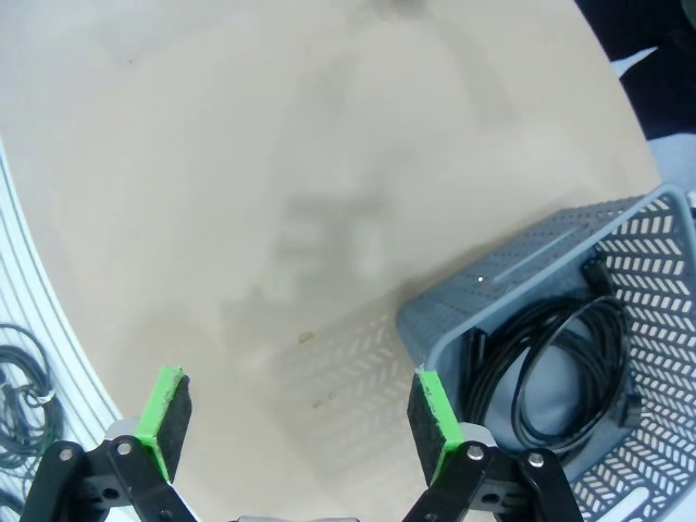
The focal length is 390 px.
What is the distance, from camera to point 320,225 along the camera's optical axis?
0.999ft

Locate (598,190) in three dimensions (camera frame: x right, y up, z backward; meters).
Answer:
(0.242, 0.077, -0.324)

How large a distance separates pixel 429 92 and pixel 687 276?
0.843 ft

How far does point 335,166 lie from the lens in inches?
11.87

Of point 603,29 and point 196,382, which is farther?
point 603,29

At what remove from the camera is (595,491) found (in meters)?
0.314

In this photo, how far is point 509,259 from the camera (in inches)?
10.24

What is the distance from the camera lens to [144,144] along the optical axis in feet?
0.936

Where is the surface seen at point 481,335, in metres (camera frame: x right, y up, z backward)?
(0.109, -0.054, -0.310)

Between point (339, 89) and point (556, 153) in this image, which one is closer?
point (339, 89)

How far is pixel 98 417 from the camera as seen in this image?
0.442m

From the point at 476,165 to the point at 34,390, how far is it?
2.038 feet

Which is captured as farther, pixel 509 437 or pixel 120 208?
pixel 509 437

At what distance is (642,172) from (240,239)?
40.3 cm

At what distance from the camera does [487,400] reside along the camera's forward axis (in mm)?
302

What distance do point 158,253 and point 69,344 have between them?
0.929 ft

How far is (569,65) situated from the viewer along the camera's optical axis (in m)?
0.311

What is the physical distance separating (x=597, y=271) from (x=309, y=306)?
0.844 ft

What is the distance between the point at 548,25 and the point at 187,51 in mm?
342

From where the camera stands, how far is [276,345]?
30.9 cm

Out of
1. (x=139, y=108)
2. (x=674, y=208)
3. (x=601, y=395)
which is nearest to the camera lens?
(x=674, y=208)

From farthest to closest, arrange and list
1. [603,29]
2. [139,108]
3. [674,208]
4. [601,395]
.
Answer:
[603,29] → [601,395] → [139,108] → [674,208]

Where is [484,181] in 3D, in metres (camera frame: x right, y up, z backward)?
(0.114, 0.075, -0.313)
